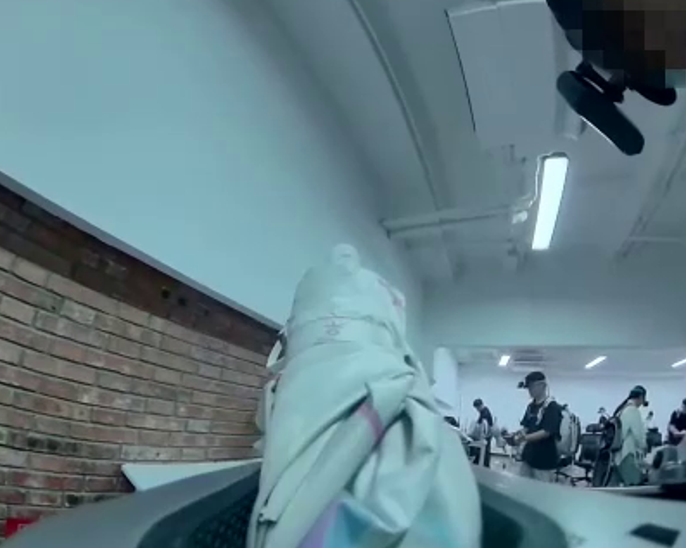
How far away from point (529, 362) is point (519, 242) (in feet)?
10.408

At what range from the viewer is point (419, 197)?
2634 mm

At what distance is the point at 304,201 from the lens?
58.64 inches

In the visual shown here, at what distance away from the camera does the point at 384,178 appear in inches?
99.38

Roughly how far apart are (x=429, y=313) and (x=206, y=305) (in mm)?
3286

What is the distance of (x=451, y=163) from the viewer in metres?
2.385

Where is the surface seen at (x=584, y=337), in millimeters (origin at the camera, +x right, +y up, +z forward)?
(3296, -693, 2706)

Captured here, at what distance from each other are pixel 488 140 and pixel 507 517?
2.060 meters

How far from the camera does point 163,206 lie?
78.7 centimetres

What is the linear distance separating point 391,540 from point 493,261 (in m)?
4.138

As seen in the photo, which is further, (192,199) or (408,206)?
(408,206)

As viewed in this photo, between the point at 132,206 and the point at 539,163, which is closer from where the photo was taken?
the point at 132,206

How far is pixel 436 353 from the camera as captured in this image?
361.8 centimetres

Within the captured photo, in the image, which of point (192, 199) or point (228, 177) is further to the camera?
point (228, 177)

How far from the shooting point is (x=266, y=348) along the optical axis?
1.283 metres

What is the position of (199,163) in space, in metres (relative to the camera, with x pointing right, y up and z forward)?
(-0.532, 0.435, 0.925)

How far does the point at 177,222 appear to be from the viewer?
2.715ft

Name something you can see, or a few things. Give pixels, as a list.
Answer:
- folded umbrella (360, 464)
